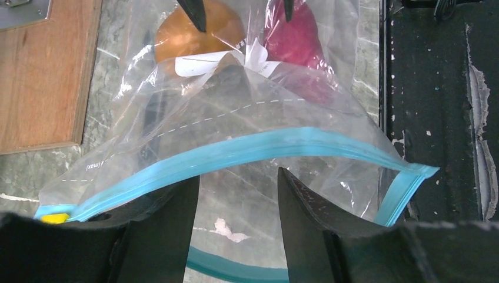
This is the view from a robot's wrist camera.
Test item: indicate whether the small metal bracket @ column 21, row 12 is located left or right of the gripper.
Left for the small metal bracket @ column 21, row 12.
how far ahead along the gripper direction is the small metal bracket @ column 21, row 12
Something like 26.1 cm.
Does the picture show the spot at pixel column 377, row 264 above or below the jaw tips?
In the picture, the spot at pixel column 377, row 264 is below the jaw tips.
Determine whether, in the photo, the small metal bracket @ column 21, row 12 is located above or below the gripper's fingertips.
The small metal bracket @ column 21, row 12 appears above the gripper's fingertips in the photo.
